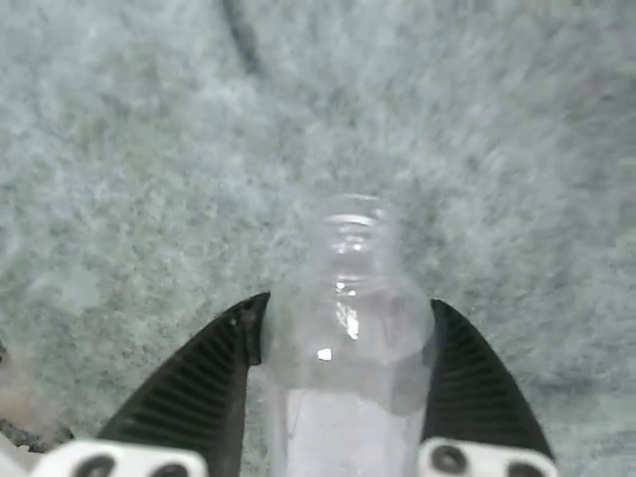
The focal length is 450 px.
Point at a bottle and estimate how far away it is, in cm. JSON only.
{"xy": [348, 313], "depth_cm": 12.0}
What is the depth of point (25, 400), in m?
0.149
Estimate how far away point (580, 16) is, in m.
0.101
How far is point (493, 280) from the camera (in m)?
0.128
